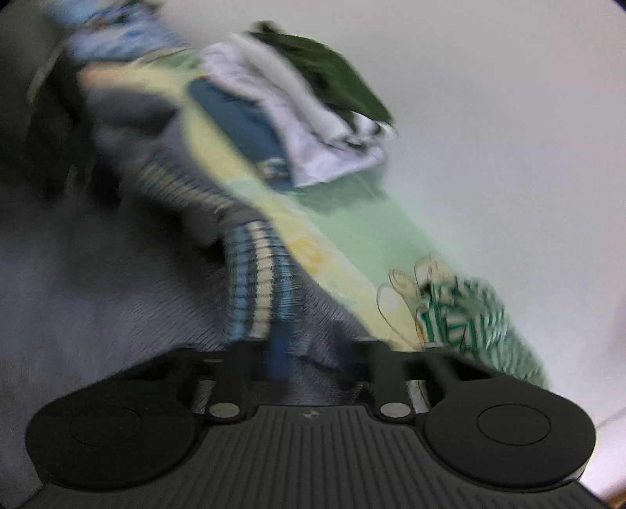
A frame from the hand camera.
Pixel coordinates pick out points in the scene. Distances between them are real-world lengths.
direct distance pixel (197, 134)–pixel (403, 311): 307 millimeters.
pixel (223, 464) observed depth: 39 millimeters.
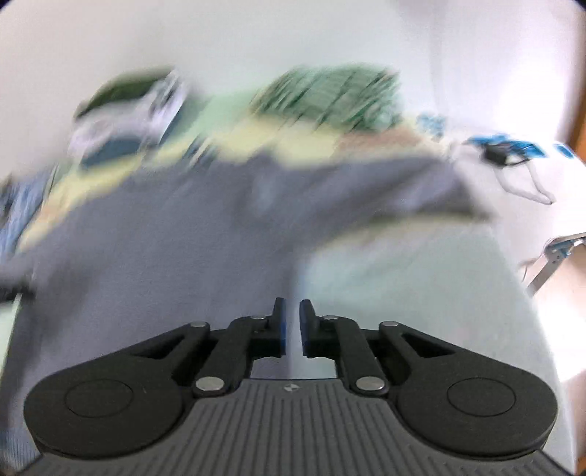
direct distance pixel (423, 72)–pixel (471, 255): 599 millimeters.
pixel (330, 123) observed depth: 405 millimeters.
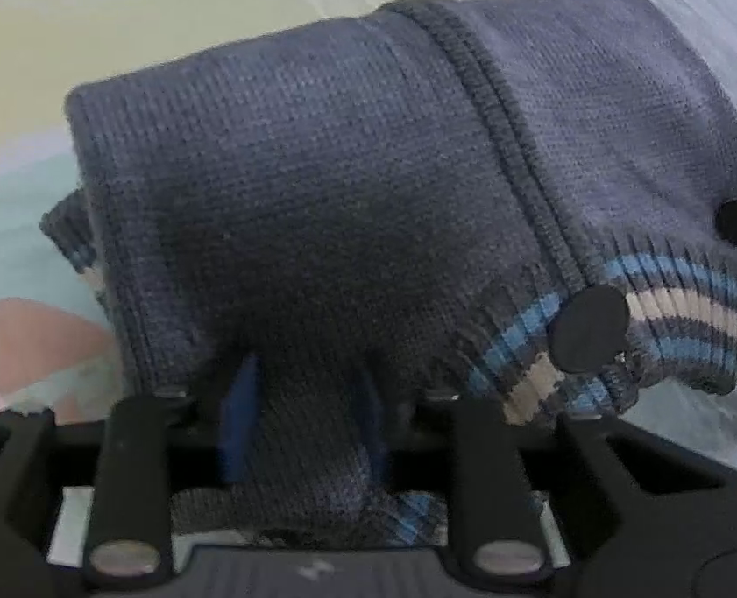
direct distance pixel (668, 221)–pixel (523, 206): 67 millimeters.
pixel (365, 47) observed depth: 174 millimeters.
